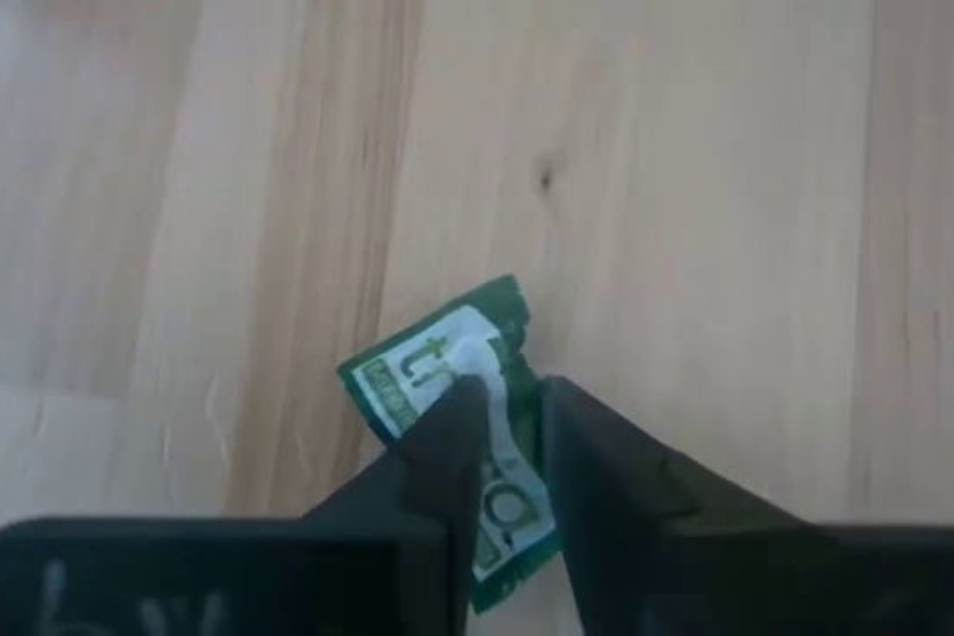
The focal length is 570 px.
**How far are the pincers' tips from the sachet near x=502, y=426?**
0.9 centimeters

